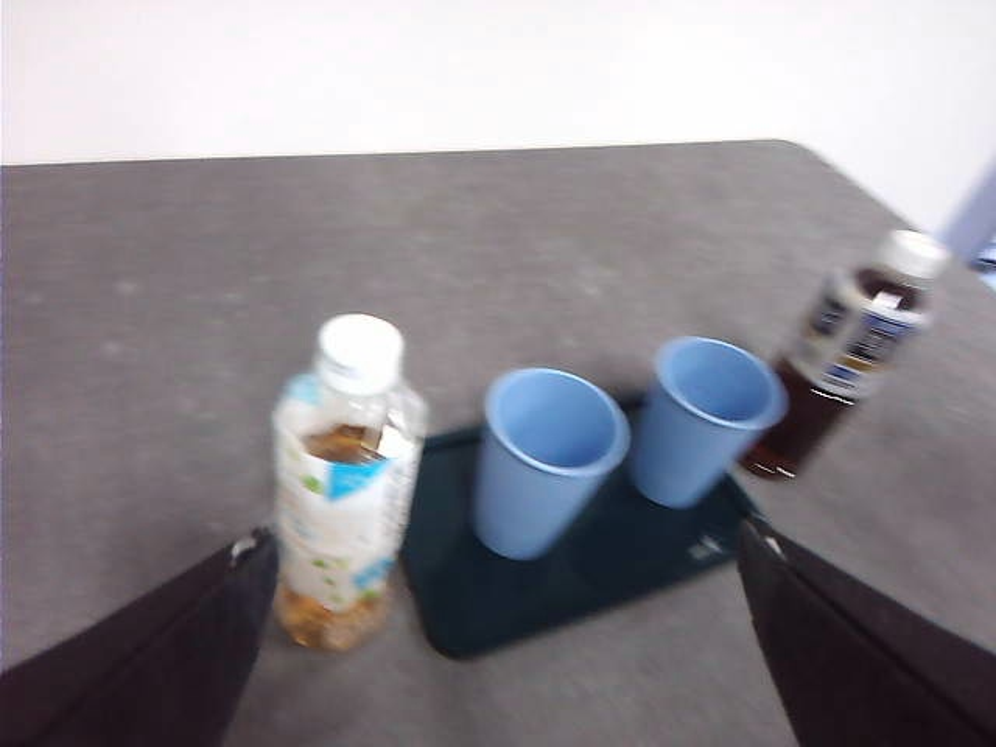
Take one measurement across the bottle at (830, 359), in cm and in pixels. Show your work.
Physical size ≈ 20.8 cm
Endpoints: (745, 468), (928, 238)
Apparent size = sqrt((928 - 745)^2 + (468 - 238)^2) = 294 px
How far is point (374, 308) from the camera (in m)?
0.599
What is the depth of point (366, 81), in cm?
70.9
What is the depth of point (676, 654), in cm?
43.5
